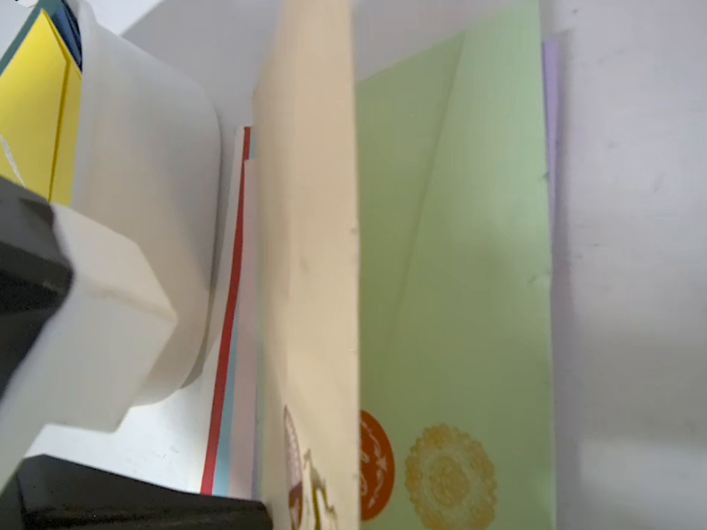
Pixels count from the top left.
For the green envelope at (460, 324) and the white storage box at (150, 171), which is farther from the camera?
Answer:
The white storage box sits farther back.
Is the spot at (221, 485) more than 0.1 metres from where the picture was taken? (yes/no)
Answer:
yes
